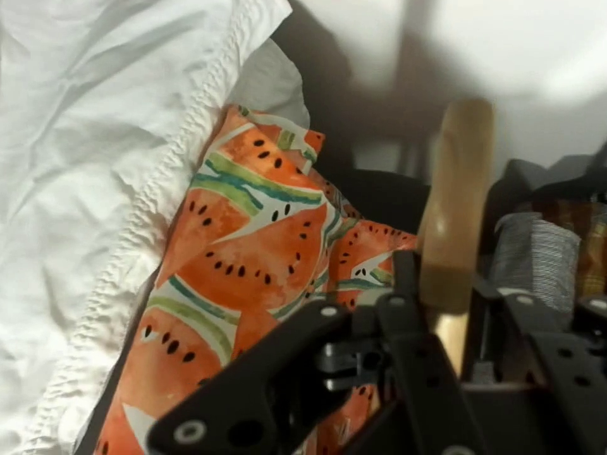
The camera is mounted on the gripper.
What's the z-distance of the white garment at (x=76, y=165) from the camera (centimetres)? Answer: ~25.9 cm
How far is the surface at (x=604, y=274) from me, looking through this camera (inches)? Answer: ~13.5 in
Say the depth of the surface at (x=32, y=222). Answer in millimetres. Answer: ~255 mm
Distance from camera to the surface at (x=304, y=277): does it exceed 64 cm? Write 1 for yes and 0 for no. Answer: 0
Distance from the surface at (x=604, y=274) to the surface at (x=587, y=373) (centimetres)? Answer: ~31.7 cm
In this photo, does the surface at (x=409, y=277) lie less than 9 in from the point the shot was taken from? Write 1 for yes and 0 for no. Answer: 1
